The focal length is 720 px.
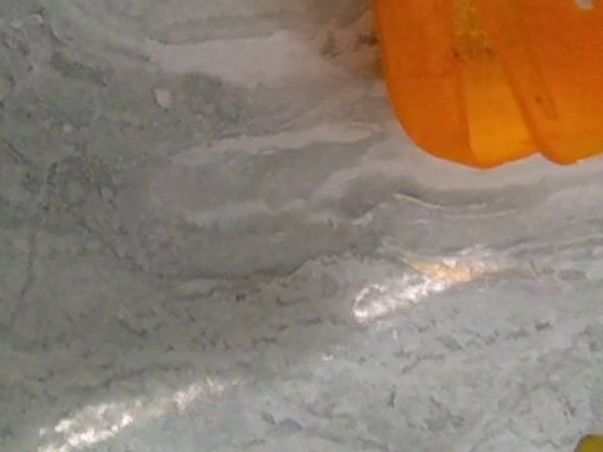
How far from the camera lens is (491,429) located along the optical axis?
14.3cm

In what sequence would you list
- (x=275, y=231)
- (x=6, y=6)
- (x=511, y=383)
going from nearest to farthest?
1. (x=6, y=6)
2. (x=275, y=231)
3. (x=511, y=383)

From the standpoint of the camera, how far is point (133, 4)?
0.329 feet

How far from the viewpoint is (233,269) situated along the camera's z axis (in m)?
0.115

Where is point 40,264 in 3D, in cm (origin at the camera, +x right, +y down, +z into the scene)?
(-3.9, 0.6, 10.4)

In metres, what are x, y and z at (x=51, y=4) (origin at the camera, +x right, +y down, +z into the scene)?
(-0.035, -0.031, 0.096)

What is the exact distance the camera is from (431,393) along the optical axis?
13.6 cm

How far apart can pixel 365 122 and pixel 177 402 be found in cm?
5.5

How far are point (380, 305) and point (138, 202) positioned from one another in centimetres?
4.7

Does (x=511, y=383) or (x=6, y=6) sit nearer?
(x=6, y=6)

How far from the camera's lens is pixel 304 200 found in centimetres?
11.7

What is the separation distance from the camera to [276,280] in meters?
0.119

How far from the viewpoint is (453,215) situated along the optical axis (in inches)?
5.06

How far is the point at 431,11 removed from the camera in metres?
0.099

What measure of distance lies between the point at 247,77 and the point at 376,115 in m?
0.023

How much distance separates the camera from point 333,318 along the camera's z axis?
124mm

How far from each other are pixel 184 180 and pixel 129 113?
0.53 inches

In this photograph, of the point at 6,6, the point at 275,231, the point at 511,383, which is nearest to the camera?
the point at 6,6

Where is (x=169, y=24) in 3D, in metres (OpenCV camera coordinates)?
(-0.019, -0.030, 0.103)

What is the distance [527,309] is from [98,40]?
9.1cm

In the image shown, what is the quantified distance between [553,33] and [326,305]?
0.181 ft

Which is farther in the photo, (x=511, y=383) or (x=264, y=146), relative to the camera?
(x=511, y=383)

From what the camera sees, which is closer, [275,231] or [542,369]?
[275,231]
